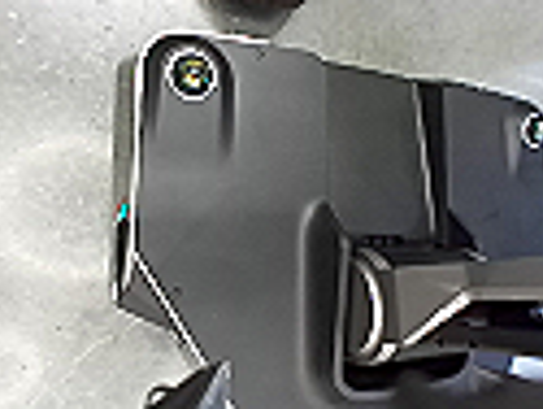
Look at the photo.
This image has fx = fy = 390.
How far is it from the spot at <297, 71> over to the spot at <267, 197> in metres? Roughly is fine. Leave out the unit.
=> 0.16
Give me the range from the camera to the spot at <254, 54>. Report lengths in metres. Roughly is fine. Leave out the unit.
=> 0.46
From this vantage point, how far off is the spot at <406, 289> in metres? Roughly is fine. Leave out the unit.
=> 0.38
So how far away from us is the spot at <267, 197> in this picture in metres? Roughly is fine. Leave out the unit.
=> 0.45
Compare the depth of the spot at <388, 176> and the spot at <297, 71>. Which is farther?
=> spot at <388, 176>
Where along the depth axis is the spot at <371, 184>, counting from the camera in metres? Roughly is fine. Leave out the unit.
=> 0.55
